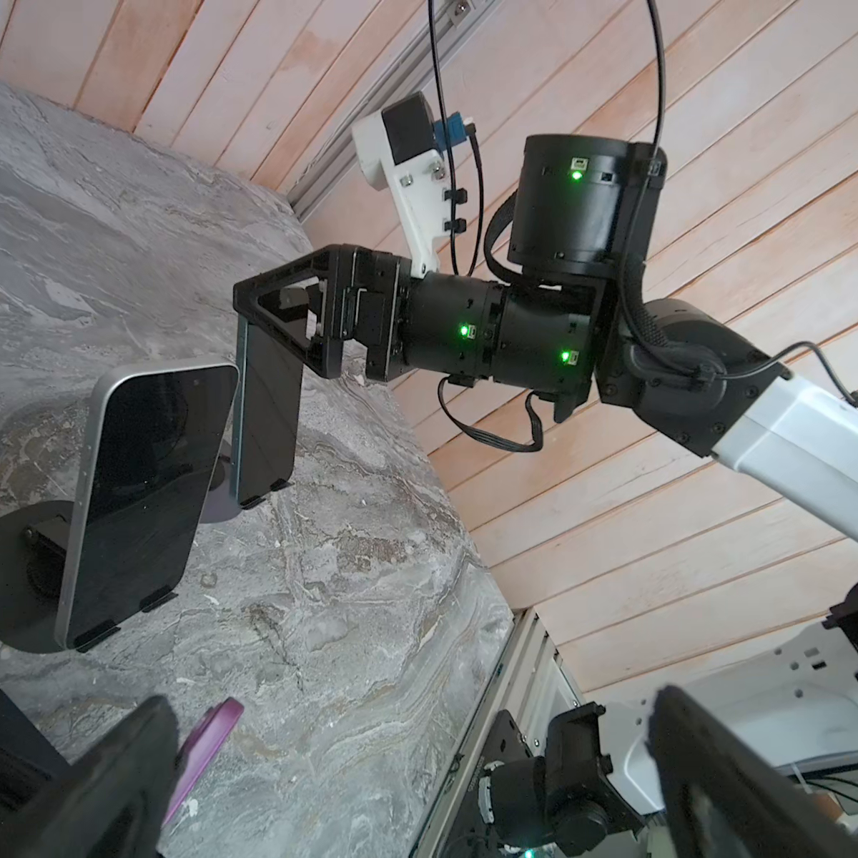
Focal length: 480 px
> Operator question: is the purple-cased phone at (199, 748) on the right of the gripper?
no
> Along the line the hand is pointing, how far ahead of the fingertips does the purple-cased phone at (199, 748) lie?
3.5 cm
> Is it an upward or downward move in the gripper's image to point at the purple-cased phone at (199, 748)?
down
